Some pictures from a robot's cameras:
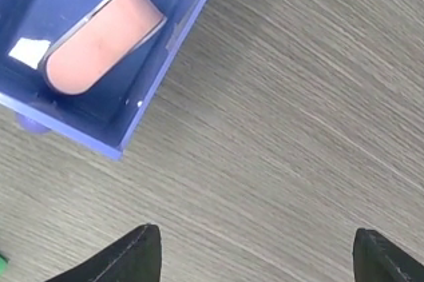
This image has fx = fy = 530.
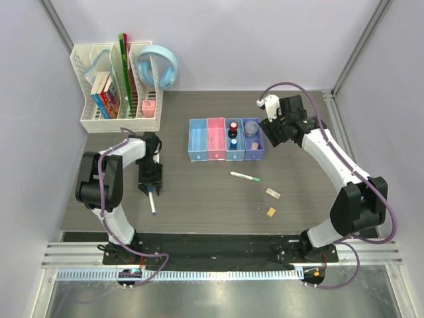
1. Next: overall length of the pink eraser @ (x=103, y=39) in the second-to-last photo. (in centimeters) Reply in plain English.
I'd guess 6.2 centimetres.
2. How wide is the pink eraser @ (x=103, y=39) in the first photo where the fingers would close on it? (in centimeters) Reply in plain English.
Roughly 2.5 centimetres.
